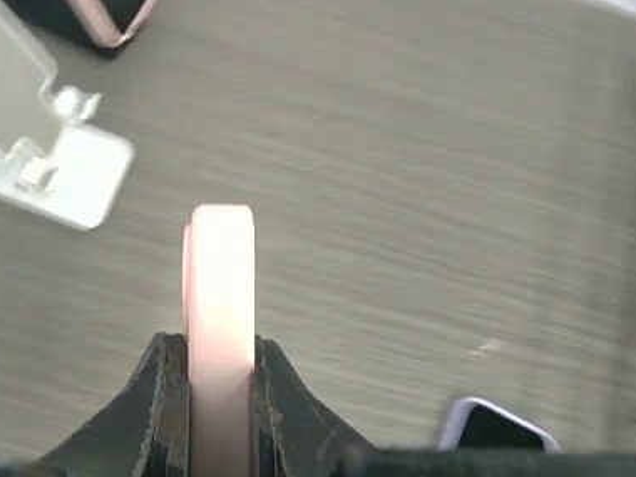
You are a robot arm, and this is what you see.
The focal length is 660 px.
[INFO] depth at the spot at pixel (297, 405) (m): 0.098
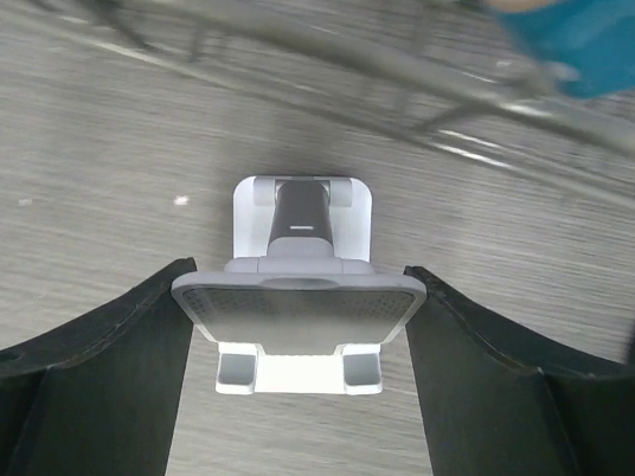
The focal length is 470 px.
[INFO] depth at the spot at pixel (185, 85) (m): 0.225
